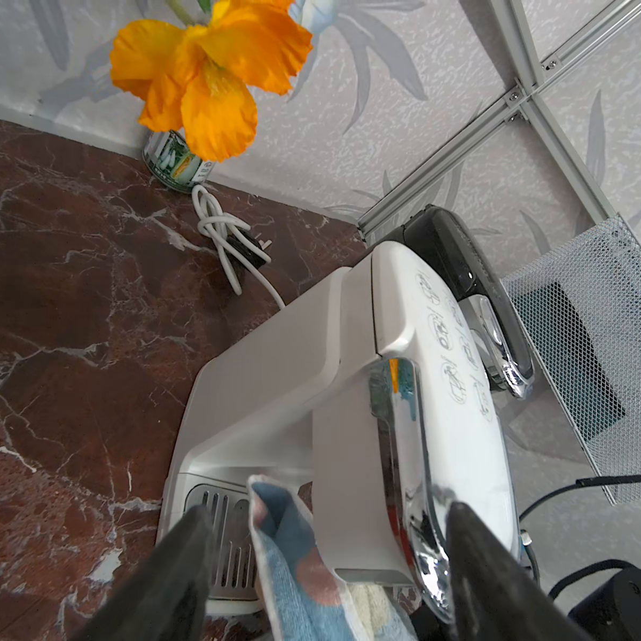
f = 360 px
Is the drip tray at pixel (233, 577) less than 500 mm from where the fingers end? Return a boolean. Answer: True
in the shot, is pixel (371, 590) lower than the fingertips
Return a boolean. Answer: True.
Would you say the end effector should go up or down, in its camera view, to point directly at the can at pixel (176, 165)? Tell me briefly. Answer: Up, in the image.
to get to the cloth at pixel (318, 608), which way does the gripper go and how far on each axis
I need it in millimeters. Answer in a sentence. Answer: It's 6 mm to the left, 150 mm down and 54 mm forward.
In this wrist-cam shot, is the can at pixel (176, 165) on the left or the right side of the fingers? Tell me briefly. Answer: Left, I think.
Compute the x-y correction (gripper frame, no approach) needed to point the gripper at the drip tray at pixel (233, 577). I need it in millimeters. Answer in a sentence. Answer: It's 74 mm to the left and 207 mm down in the gripper's frame.
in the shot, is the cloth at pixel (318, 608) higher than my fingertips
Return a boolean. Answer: False.
